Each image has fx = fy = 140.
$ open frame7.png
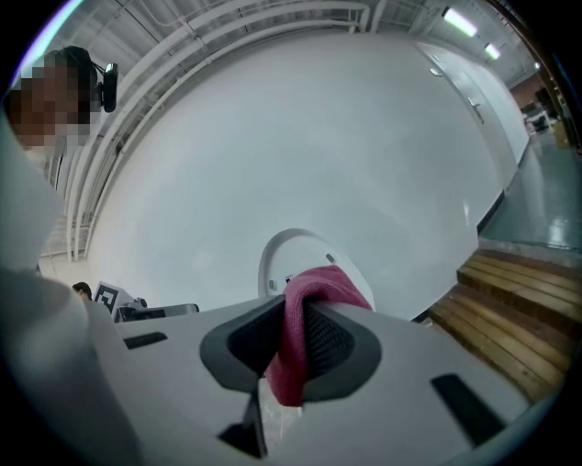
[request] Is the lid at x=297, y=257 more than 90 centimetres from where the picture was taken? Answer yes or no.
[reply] no
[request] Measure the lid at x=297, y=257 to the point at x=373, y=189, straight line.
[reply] That's roughly 53.4 centimetres.
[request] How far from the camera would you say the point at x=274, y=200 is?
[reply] Looks like 69.8 centimetres.
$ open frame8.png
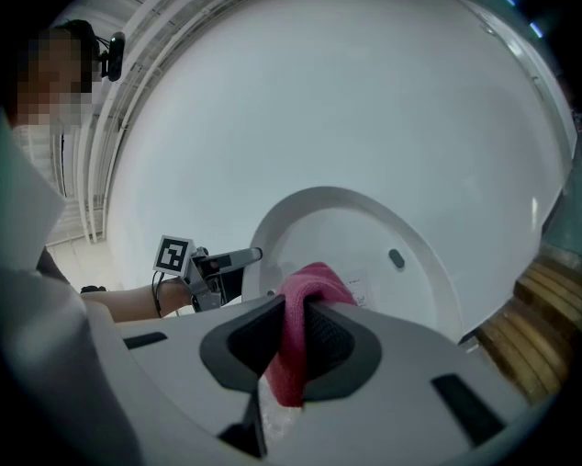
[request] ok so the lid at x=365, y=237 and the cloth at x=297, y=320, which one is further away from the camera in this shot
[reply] The lid is deeper.
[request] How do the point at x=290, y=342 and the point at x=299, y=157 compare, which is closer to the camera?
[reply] The point at x=290, y=342 is closest.
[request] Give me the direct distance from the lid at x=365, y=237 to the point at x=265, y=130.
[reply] 43.0 centimetres or so.
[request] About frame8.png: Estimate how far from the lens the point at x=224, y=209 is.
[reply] About 45.8 centimetres.
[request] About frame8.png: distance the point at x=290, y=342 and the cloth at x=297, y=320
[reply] About 1.9 centimetres, straight-line.
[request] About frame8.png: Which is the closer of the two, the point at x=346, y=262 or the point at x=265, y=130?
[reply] the point at x=346, y=262
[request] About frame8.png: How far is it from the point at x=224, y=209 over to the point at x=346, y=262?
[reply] They're about 42.1 centimetres apart.
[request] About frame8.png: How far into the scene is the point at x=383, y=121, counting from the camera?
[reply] Depth: 28.5 centimetres.
